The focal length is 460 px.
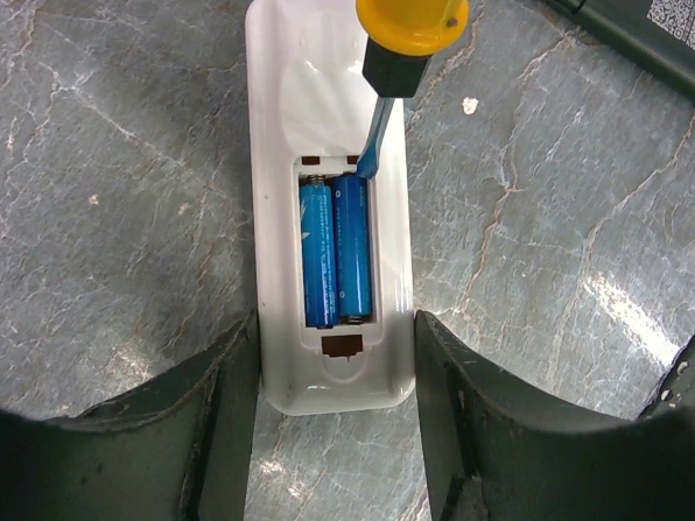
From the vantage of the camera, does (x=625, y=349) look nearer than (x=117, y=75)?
No

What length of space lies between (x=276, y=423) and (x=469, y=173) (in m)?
0.12

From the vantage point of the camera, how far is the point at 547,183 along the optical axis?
0.608 feet

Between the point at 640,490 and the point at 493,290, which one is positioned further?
the point at 493,290

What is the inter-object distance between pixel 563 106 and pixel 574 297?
0.08 m

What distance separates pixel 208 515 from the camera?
8.6cm

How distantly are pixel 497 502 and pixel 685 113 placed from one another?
216 mm

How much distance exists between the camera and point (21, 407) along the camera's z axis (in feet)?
0.44

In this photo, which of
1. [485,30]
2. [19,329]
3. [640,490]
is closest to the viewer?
[640,490]

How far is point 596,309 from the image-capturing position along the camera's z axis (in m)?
0.19

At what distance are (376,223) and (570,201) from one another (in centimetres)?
9.7

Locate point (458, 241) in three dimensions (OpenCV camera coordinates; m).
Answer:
(0.042, -0.007, 0.174)

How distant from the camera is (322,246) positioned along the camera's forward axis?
0.14 m

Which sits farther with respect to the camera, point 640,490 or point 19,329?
point 19,329

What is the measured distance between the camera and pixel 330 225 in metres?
0.14

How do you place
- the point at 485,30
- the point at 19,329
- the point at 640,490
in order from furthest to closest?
the point at 485,30, the point at 19,329, the point at 640,490

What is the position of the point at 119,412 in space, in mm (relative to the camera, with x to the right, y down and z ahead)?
(-37, 25, 73)

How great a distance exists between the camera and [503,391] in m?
0.09

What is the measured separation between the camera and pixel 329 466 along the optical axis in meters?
0.16

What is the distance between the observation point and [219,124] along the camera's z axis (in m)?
0.15

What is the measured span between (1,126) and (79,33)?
36 mm

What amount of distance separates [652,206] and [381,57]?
6.93 inches

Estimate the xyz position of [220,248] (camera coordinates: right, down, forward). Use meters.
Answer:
(-0.041, -0.004, 0.149)
